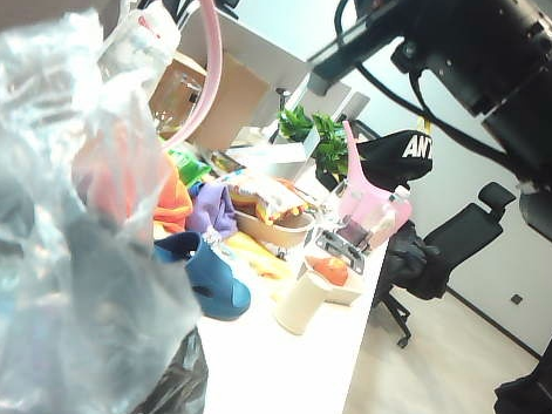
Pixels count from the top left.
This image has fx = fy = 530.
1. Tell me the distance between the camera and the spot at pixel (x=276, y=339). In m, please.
Around 0.85 m.
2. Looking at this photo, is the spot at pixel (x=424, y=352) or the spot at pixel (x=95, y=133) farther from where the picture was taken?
The spot at pixel (x=424, y=352).
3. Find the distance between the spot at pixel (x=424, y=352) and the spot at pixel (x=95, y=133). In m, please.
Around 3.54 m.
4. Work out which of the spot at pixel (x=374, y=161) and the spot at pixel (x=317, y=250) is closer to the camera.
The spot at pixel (x=317, y=250).
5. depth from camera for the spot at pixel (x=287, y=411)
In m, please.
Around 0.71 m.
